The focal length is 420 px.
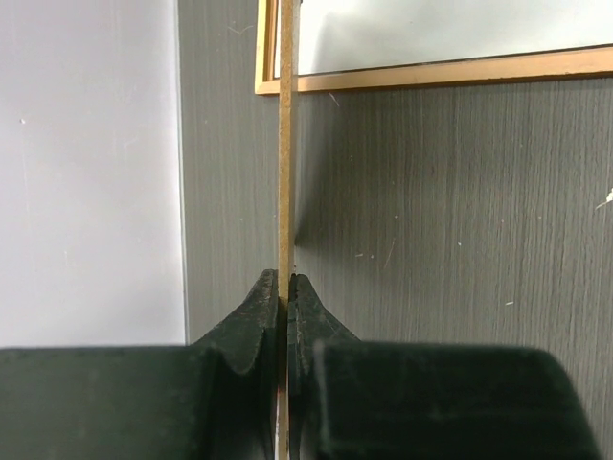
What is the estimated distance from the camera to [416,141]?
430 mm

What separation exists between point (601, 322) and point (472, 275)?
4.18 inches

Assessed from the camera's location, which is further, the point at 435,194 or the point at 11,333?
the point at 11,333

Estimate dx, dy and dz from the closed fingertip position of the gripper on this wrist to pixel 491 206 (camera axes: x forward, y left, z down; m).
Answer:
(0.238, -0.179, -0.040)

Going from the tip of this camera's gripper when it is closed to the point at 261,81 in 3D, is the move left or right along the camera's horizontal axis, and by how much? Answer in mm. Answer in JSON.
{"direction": "left", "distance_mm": 50}

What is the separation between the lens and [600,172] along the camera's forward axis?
0.33 metres

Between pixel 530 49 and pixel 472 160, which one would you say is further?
pixel 472 160

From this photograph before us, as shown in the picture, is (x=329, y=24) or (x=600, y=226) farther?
(x=329, y=24)

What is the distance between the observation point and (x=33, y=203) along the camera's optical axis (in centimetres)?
57.3

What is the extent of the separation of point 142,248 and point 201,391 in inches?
28.42

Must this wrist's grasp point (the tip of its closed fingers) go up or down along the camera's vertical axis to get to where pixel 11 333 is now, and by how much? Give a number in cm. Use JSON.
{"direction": "down", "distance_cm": 12.8}

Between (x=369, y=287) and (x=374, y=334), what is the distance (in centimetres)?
5.6

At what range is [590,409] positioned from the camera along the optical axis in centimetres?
35.1

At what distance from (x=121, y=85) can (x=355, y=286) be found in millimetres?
490

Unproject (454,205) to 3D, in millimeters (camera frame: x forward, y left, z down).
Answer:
(410, -144, -24)

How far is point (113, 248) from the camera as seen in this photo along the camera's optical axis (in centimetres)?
66.5

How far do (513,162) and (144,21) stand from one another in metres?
0.61

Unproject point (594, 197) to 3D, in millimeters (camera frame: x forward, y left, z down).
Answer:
(336, -228, -25)

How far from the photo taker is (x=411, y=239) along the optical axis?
444 millimetres

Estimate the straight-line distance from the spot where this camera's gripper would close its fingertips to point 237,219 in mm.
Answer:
493

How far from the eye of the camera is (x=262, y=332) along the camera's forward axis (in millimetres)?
90

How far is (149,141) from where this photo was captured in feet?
2.28

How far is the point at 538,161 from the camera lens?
359 mm

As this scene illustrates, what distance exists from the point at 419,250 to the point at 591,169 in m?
0.17

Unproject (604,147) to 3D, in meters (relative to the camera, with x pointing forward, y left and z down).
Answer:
(0.328, -0.231, -0.064)

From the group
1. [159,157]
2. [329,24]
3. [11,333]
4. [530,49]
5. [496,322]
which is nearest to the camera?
[530,49]

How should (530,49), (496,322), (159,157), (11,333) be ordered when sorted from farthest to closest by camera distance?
(159,157) → (11,333) → (496,322) → (530,49)
